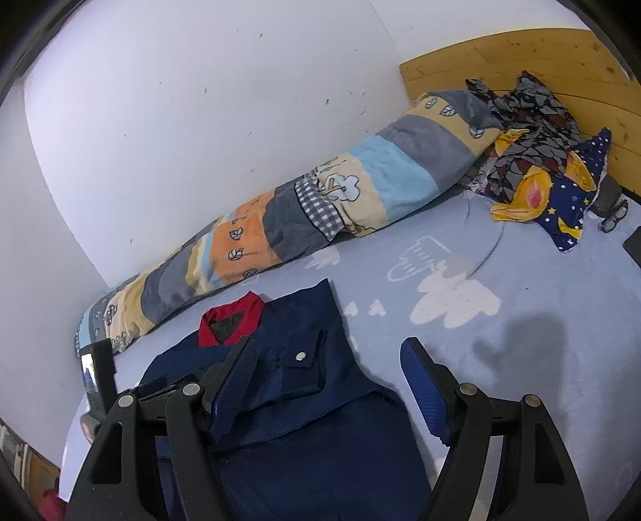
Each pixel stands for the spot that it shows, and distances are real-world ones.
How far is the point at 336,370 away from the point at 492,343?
193 mm

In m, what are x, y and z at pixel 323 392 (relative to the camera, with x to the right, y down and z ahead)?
(-0.003, 0.143, 0.270)

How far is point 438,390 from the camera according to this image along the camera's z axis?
7.0 cm

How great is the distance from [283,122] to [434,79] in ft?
2.144

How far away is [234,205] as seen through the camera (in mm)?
1008

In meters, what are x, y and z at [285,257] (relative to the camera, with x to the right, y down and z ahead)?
(-0.094, -0.038, 0.574)

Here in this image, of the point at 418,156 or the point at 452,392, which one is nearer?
the point at 452,392

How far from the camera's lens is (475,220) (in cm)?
41.3

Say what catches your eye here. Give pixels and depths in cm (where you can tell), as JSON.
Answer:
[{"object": "long rolled patchwork quilt", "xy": [321, 204], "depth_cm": 52.2}, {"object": "jacket", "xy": [305, 401], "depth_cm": 27.1}, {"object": "wooden headboard", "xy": [521, 52]}]

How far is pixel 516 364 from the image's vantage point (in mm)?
196

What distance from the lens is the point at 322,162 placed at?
1003mm

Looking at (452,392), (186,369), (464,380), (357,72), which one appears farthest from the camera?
(357,72)

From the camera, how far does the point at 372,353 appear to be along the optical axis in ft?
0.989

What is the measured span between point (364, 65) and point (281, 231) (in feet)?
2.980

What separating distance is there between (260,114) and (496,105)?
858 mm

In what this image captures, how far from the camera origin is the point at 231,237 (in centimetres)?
59.1

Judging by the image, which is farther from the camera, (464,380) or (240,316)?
(240,316)

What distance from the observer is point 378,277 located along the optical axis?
41.3 centimetres
